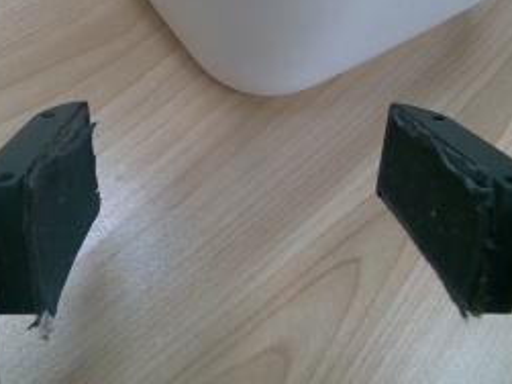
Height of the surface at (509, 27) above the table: 0.0 cm
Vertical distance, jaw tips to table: 5.1 cm
